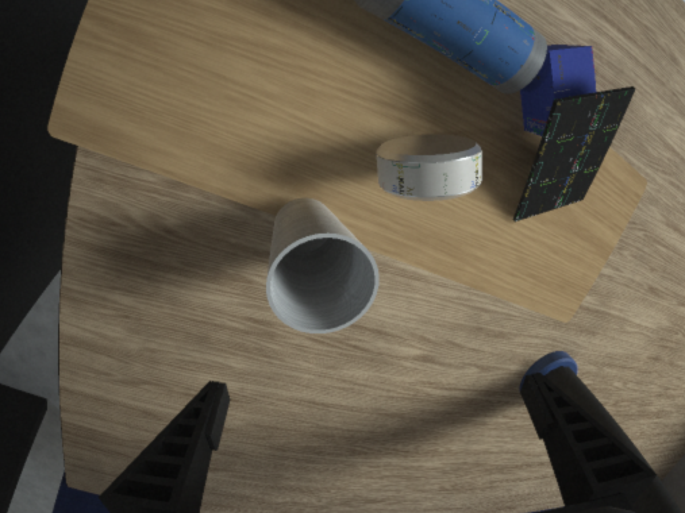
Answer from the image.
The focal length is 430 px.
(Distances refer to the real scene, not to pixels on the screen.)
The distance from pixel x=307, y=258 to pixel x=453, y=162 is 15.7cm.
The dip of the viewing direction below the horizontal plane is 62°.
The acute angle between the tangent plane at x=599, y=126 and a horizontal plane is 31°.
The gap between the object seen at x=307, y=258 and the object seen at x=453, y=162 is 4.2cm.
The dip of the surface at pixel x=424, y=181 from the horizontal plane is 27°.
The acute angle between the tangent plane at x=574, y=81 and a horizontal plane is 0°.
